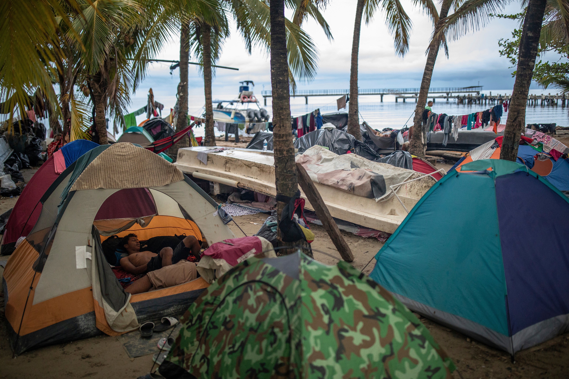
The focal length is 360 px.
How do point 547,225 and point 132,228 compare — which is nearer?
point 547,225

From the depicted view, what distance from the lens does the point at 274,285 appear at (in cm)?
242

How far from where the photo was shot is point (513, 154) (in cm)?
489

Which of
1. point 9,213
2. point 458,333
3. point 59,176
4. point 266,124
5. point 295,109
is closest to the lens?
point 458,333

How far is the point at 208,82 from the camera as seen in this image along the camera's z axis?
40.9 ft

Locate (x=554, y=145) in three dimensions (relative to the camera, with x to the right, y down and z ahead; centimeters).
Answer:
(718, -118, 955)

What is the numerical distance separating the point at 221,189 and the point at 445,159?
33.9 ft

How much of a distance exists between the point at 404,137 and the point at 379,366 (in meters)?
16.4

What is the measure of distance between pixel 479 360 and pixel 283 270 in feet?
7.15

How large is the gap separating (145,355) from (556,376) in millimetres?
3621

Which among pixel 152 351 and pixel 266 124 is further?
pixel 266 124

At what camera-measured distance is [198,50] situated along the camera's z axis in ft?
45.5

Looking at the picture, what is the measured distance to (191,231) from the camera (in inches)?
239

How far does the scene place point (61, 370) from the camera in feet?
10.4

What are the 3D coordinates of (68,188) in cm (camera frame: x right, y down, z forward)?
(-253, -1, 420)

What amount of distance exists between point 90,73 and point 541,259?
318 inches

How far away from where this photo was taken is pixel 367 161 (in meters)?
7.70

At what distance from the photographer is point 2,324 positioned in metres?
3.88

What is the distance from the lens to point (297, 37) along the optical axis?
6.94m

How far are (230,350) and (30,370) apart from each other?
2041mm

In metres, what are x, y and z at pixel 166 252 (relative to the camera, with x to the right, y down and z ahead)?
(-1.56, 0.83, 4.73)

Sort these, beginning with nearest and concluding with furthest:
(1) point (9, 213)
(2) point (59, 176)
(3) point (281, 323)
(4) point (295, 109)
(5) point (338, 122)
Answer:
(3) point (281, 323), (2) point (59, 176), (1) point (9, 213), (5) point (338, 122), (4) point (295, 109)

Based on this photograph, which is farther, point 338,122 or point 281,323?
point 338,122
